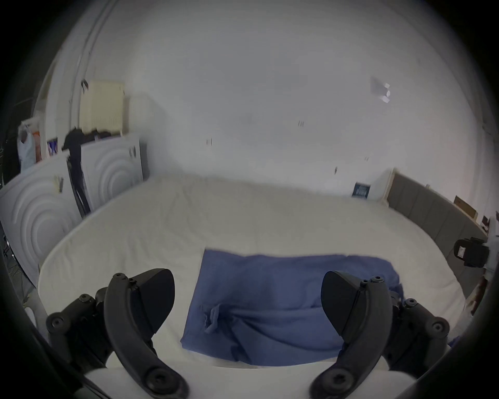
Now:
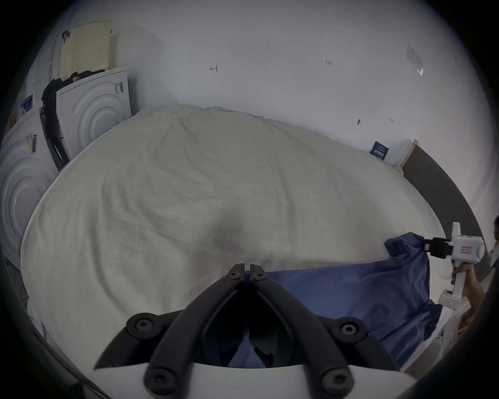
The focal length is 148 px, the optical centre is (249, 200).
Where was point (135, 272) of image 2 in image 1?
hidden
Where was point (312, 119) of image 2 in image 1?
[293, 178]
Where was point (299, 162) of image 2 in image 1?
[272, 222]
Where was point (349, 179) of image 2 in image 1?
[318, 228]
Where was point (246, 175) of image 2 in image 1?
[229, 237]
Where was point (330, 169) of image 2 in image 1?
[300, 223]
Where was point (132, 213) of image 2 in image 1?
[152, 259]
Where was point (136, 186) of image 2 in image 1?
[154, 242]
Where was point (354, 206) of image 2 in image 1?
[317, 251]
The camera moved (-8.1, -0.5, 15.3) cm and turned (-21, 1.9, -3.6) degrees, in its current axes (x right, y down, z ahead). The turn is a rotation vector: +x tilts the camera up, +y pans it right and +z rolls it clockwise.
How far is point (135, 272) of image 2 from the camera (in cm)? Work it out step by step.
Same point in image 1: hidden, so can't triangulate
Estimated depth ≈ 15.8 cm
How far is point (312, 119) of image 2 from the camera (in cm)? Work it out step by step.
Same point in image 1: (293, 178)
Lens distortion: too large to triangulate
Estimated depth ≈ 79.4 cm
